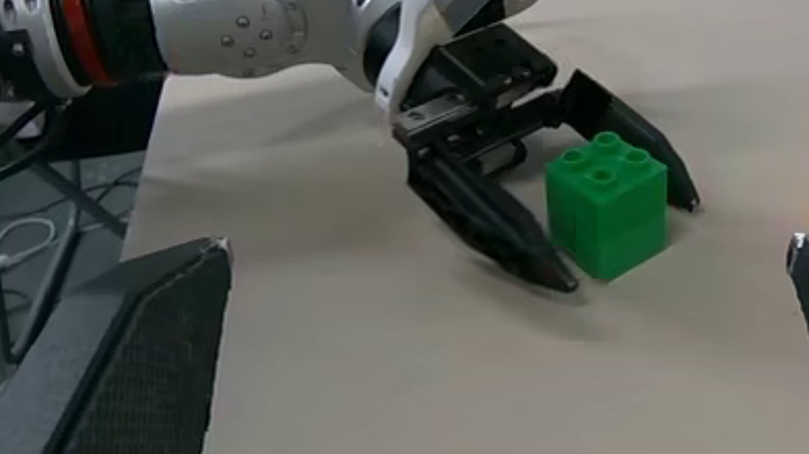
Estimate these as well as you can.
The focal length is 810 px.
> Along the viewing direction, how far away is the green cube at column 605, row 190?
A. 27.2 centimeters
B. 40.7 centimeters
A
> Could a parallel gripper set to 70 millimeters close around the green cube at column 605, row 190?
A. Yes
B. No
A
